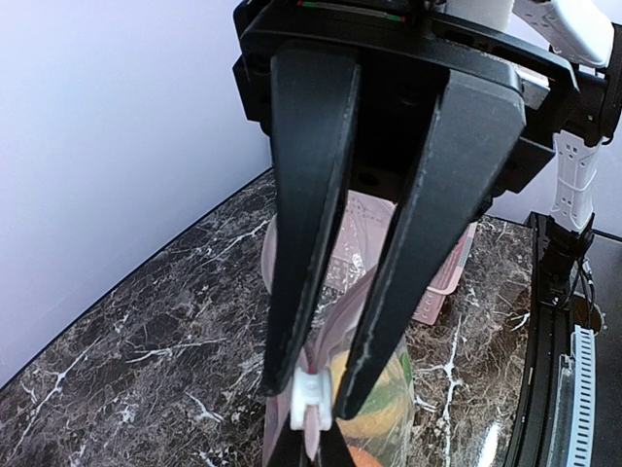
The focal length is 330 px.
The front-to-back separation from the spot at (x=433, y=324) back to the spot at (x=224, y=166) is 364 mm.
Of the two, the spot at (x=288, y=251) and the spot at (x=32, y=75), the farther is the spot at (x=32, y=75).
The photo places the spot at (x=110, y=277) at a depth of 608 mm.
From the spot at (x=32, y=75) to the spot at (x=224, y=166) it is 524 mm.
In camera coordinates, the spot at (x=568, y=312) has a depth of 433 mm.
